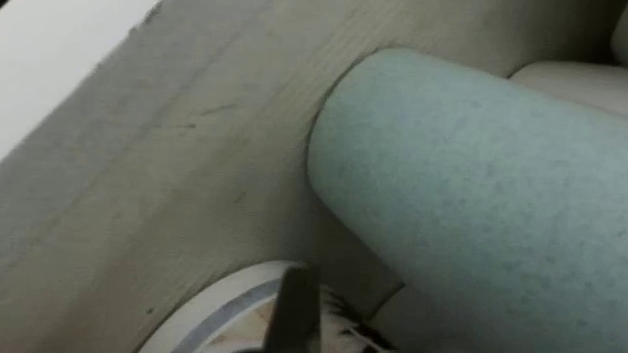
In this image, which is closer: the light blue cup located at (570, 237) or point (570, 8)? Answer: The light blue cup located at (570, 237)
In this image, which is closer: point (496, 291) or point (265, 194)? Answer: Point (496, 291)
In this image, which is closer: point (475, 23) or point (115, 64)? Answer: Point (115, 64)
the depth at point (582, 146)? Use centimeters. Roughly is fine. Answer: 16 cm
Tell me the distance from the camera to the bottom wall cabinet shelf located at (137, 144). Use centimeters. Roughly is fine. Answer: 17 cm
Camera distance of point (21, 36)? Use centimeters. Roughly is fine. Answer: 17 cm
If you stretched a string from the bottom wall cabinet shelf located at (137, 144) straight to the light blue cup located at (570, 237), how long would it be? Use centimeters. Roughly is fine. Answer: 10 cm
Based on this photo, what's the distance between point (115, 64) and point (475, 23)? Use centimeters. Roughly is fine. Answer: 13 cm
